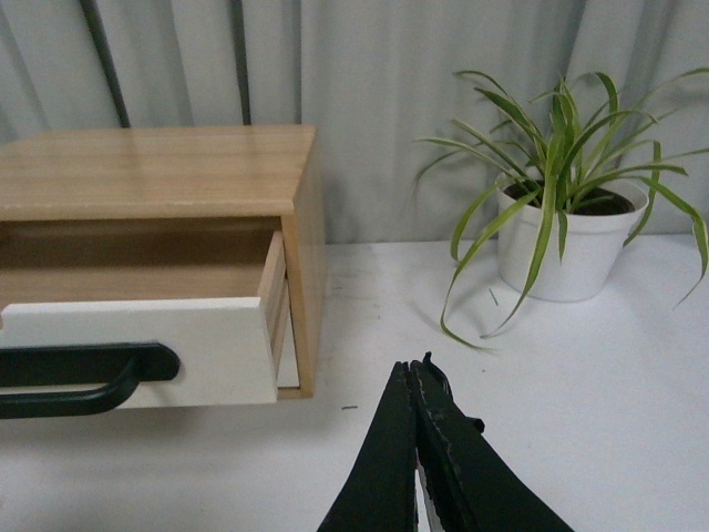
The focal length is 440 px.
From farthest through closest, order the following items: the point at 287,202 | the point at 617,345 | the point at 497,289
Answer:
1. the point at 497,289
2. the point at 617,345
3. the point at 287,202

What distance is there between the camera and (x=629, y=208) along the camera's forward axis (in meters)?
0.540

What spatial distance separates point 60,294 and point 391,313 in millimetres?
357

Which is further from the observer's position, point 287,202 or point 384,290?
point 384,290

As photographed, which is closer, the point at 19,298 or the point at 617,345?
the point at 19,298

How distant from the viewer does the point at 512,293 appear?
0.599 metres

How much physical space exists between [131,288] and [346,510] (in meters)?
0.369

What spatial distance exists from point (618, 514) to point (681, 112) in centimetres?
52.8

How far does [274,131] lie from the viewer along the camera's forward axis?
529mm

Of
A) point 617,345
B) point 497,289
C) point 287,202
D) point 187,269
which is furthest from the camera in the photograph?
point 497,289

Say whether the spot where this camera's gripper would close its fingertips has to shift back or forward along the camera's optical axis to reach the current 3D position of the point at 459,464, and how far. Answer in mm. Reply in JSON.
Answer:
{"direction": "back", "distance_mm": 32}

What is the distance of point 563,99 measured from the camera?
491 millimetres

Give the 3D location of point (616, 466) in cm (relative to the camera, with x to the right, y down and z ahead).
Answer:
(22.4, 16.7, 37.4)

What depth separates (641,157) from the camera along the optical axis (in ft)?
1.968

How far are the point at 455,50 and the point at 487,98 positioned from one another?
7.6 cm

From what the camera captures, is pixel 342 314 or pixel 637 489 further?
pixel 342 314

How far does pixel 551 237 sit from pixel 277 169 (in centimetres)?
32.8

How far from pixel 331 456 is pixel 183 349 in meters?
0.194

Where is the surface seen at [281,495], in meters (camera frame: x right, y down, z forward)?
(-0.059, 0.182, 0.354)

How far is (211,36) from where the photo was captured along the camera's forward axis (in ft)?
1.718

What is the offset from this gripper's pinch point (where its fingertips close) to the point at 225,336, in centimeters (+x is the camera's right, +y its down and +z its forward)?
(-8.0, 1.4, 14.5)

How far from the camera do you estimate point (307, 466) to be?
0.377 meters

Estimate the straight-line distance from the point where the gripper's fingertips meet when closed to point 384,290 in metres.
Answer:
0.511

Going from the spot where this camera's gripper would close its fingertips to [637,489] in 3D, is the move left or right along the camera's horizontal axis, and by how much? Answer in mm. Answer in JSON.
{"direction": "right", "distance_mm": 222}

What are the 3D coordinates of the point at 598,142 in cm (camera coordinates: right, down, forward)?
(31.1, -16.4, 55.8)

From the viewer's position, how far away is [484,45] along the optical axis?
22.15 inches

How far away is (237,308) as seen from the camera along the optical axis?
0.774 ft
